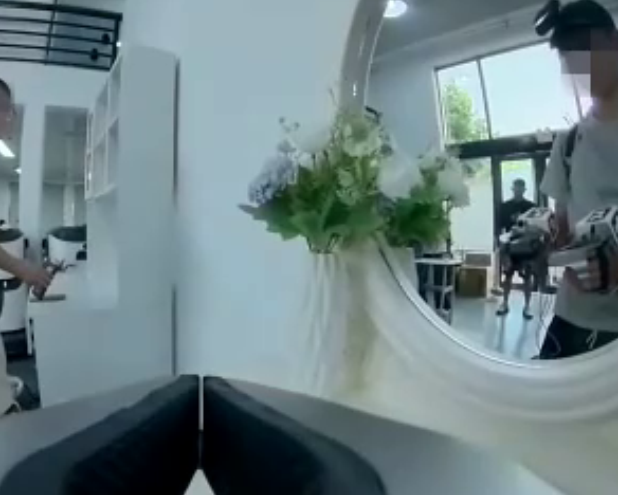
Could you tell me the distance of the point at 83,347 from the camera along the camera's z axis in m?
1.02

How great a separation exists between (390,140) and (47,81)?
11.522ft

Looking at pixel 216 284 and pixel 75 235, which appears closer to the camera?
pixel 216 284

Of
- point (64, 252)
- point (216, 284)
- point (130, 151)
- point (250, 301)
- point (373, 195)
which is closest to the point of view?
point (373, 195)

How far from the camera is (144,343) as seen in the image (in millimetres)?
1205

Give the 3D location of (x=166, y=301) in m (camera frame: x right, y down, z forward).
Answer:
(-0.597, 0.242, 1.263)

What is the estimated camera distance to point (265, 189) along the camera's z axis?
39.3 cm

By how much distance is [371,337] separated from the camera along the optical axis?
0.46m

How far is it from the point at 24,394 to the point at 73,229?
134.4cm

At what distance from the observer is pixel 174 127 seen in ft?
4.06

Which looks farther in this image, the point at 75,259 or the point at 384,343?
the point at 75,259

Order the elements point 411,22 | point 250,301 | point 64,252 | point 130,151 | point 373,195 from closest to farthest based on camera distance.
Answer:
point 373,195, point 411,22, point 250,301, point 130,151, point 64,252

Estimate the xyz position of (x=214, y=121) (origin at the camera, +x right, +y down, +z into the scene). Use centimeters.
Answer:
(-28.6, -40.5, 94.2)

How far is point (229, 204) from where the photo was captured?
89.5cm

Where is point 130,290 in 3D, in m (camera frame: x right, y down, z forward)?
(-0.708, 0.189, 1.147)

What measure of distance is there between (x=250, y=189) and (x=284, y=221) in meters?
0.06

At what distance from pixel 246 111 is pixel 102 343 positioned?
1045 mm

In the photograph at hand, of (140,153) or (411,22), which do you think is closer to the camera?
(411,22)

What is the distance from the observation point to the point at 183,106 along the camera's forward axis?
1.17m

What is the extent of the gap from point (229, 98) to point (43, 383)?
1.26 meters

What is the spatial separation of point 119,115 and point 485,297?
1.31 metres

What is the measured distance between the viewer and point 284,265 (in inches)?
28.23

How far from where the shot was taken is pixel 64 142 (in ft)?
9.78
